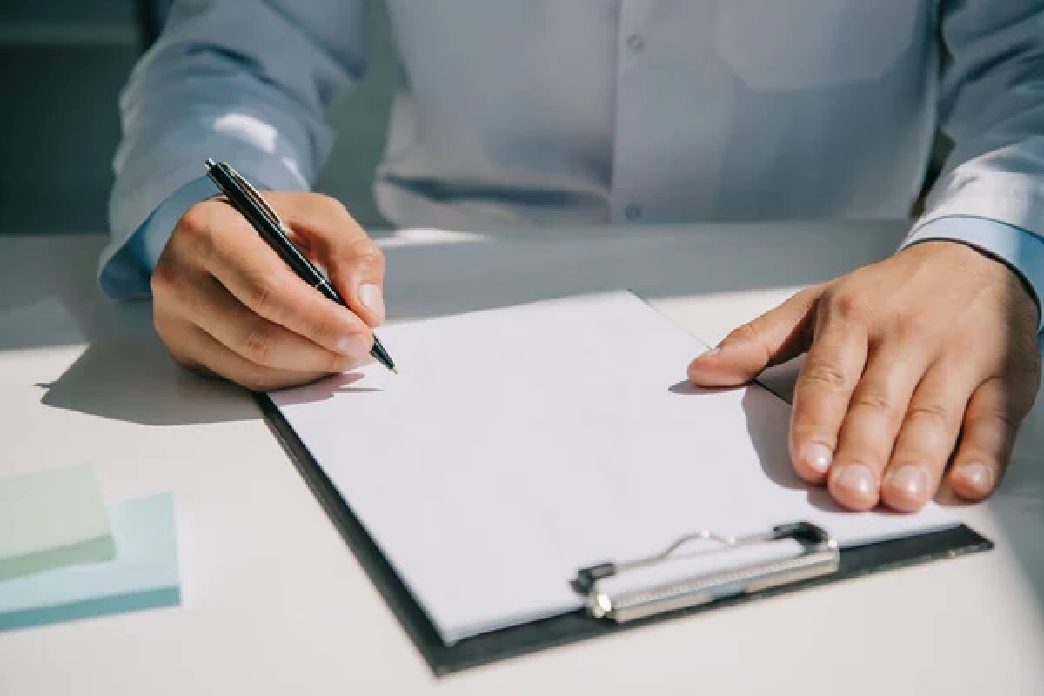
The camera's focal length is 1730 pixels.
Which is closer to the camera if you compare the metal clipboard clip at (705, 582) and the black pen at (279, 239)? metal clipboard clip
What is the true length of the metal clipboard clip at (705, 582), not its size in pixels, in cm? 9
Width of the black pen at (279, 239) please. Report lengths in cm. 1
